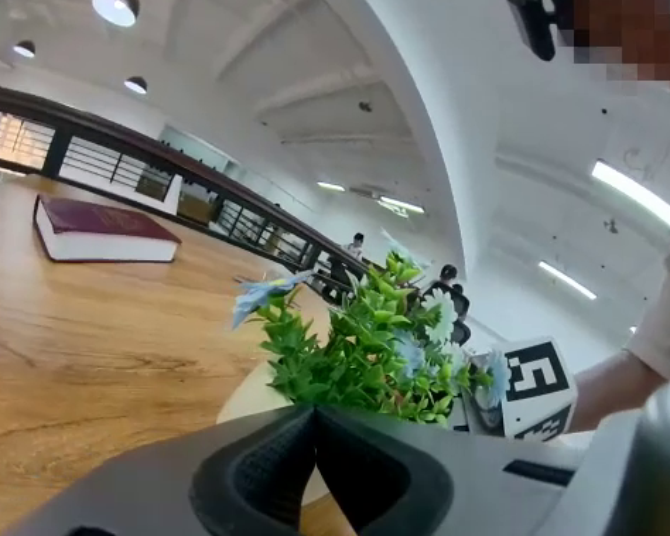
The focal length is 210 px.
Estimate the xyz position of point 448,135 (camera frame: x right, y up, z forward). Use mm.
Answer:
(953, 1128, 1602)

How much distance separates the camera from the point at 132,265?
24.7 centimetres

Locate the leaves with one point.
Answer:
[363, 351]

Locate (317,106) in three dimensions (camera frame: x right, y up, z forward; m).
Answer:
(-0.263, 2.981, 3.548)

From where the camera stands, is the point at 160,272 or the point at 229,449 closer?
the point at 229,449

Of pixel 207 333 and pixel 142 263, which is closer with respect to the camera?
pixel 207 333

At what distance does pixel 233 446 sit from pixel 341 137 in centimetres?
480.7

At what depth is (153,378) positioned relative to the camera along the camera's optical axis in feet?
0.404

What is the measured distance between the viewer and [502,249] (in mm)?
4043

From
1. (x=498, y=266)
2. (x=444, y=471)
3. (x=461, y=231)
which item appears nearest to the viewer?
(x=444, y=471)

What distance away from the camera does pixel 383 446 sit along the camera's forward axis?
0.059 meters

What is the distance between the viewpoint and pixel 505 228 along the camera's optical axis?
11.571ft

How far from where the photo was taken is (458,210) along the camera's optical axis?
7.736 ft

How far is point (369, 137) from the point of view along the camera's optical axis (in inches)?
142.28

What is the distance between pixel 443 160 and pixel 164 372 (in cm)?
212.5

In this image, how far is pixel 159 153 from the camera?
549mm

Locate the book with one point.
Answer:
(101,232)

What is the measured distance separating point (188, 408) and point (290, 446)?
11.4cm

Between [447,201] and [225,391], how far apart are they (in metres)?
2.612
